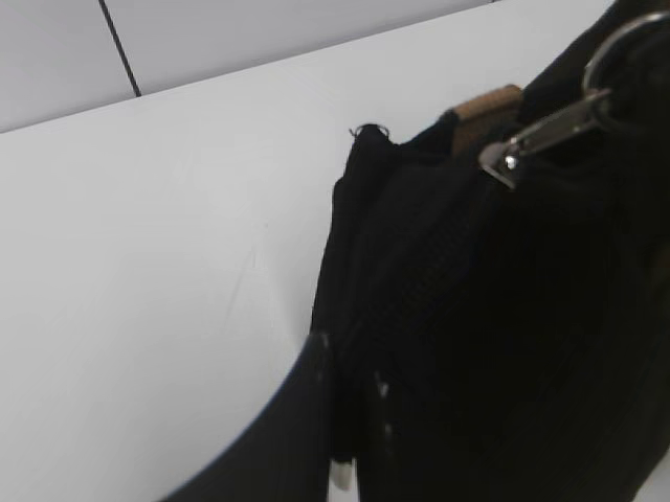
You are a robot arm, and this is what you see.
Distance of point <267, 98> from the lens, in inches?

16.0

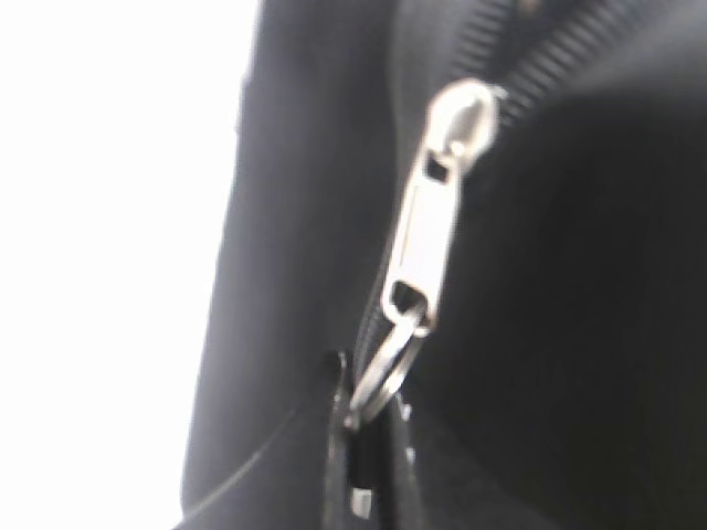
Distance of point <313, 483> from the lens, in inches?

2.8

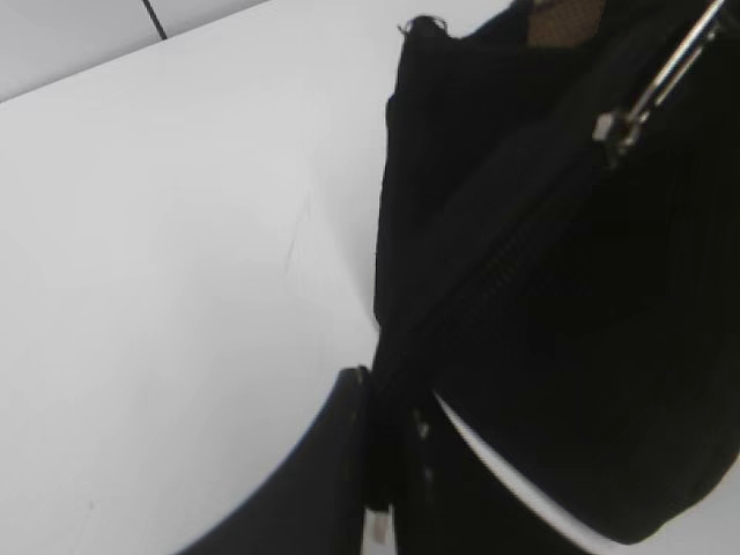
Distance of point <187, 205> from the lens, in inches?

12.8

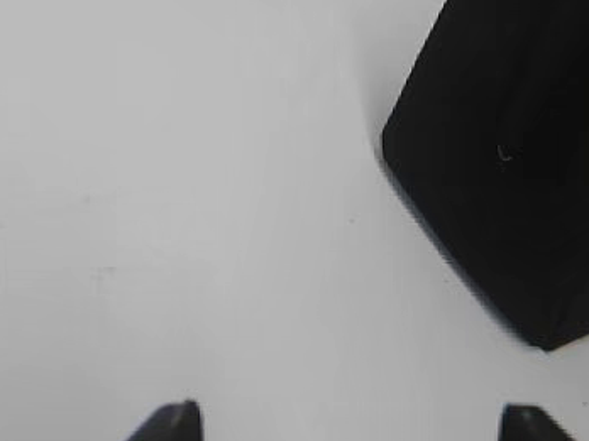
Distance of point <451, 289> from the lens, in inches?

15.0

